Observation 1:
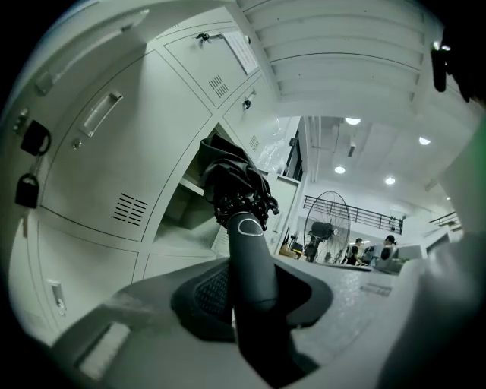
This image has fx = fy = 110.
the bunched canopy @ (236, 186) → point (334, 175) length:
6.05 m
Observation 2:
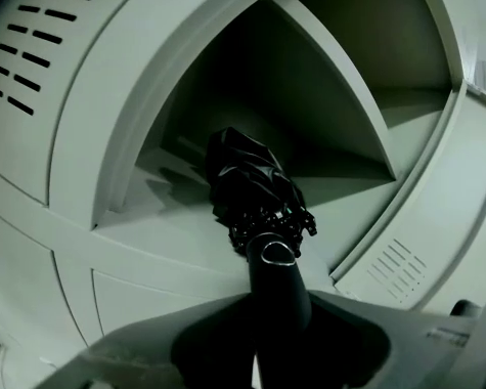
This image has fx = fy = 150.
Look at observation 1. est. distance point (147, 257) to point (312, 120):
4.57 m
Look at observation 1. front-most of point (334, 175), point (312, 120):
Point (312, 120)
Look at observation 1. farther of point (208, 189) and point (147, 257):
Point (147, 257)
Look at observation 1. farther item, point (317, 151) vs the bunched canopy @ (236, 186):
Point (317, 151)
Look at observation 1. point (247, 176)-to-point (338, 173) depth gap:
4.07 m
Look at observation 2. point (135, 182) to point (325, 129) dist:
0.29 m
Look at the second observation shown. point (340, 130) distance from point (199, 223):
0.24 m
